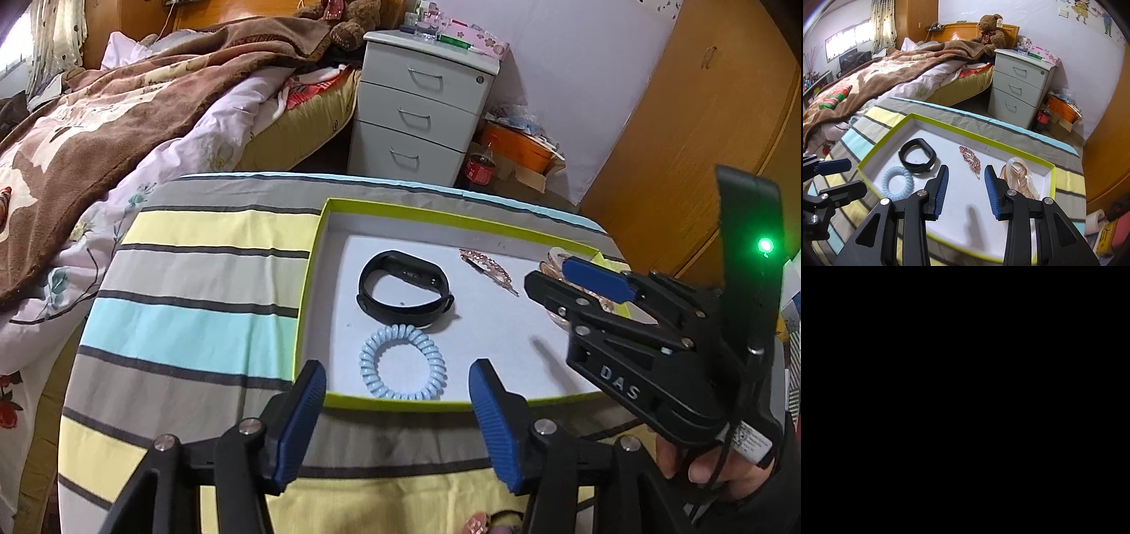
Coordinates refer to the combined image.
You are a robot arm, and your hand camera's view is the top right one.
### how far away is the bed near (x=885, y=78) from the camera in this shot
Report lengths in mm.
It's roughly 559 mm from the lens.

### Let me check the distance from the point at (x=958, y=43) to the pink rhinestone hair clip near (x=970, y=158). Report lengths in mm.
approx 1016 mm

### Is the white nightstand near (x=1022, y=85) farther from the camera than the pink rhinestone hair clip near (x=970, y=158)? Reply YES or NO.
YES

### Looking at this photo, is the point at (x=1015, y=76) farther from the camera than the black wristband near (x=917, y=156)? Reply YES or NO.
YES

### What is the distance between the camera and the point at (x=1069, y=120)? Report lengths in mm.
Roughly 764 mm from the viewpoint.

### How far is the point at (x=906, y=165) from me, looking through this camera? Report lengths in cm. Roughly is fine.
It's about 17 cm away.

